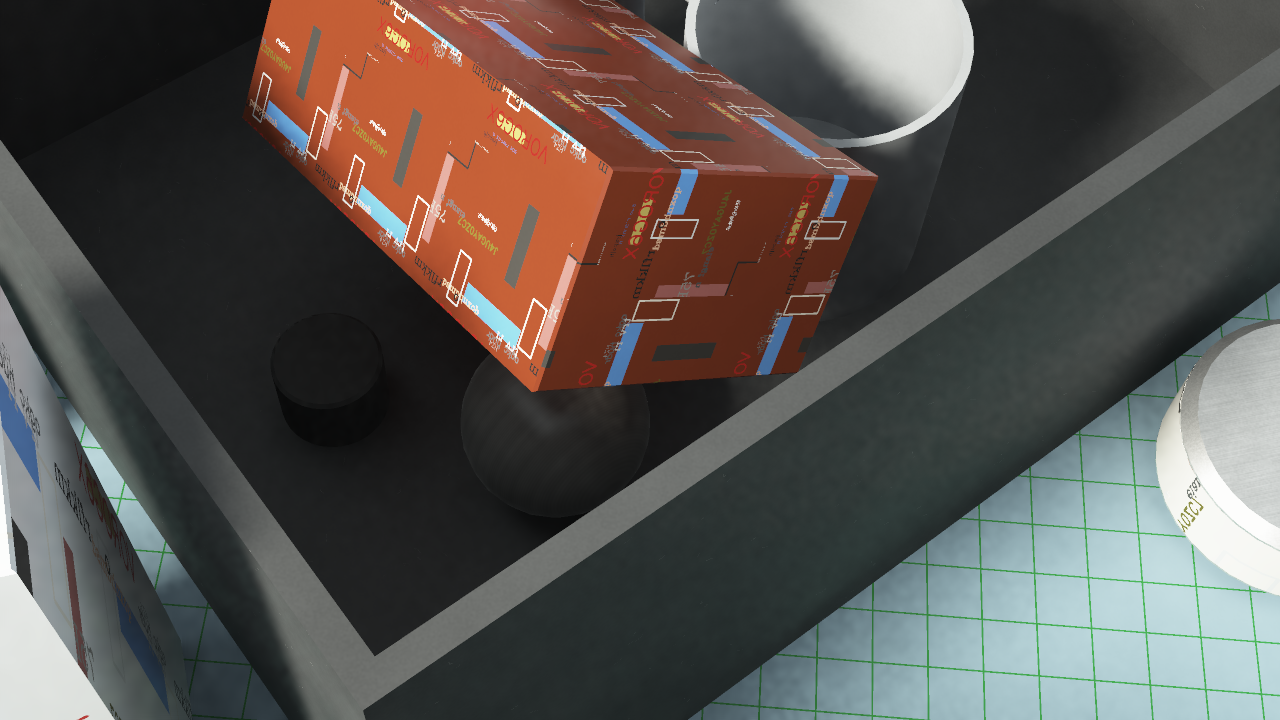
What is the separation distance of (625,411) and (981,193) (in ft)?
0.576

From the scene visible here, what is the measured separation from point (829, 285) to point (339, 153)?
13.9cm

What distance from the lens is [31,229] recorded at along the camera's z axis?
393 mm

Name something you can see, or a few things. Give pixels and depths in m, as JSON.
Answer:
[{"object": "ball", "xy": [552, 441], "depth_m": 0.503}]

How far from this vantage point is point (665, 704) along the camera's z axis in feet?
1.602

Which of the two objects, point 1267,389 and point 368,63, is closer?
point 368,63

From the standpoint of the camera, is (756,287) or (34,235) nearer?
(34,235)

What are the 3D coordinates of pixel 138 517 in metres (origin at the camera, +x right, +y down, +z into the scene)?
(-0.154, 0.048, 0.544)

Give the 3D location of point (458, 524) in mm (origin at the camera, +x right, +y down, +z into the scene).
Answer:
(-56, 51, 544)

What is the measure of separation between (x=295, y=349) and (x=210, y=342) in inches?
1.81

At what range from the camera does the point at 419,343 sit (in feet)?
1.889

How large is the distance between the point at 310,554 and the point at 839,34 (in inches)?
9.42

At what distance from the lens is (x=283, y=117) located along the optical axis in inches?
19.95

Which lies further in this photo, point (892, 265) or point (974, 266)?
point (892, 265)

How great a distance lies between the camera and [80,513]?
393 mm

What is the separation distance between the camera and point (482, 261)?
440mm

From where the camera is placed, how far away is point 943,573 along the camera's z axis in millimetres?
545

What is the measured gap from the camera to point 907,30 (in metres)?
0.563
